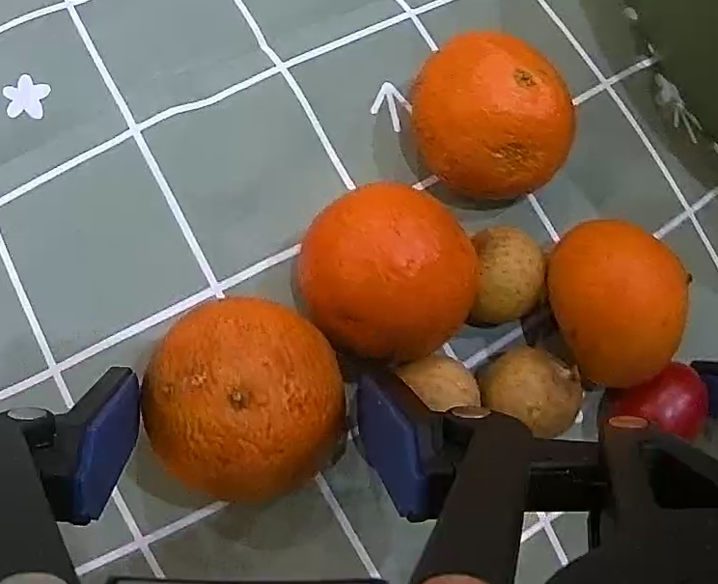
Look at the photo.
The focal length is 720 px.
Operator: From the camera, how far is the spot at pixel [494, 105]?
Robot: 17 centimetres
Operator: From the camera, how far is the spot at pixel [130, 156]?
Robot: 19 centimetres
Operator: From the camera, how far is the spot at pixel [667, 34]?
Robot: 20 centimetres
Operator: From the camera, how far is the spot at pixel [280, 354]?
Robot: 15 centimetres
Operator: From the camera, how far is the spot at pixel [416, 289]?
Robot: 16 centimetres
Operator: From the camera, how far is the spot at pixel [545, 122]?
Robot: 18 centimetres
